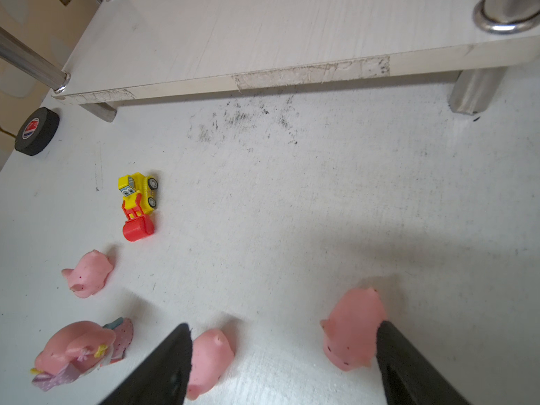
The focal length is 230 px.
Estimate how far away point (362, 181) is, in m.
0.19
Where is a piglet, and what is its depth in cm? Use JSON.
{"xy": [212, 351], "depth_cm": 16.9}
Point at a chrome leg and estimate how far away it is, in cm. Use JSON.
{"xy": [476, 86], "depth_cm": 15.7}
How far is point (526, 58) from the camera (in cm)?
12.6
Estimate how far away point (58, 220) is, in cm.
33.7
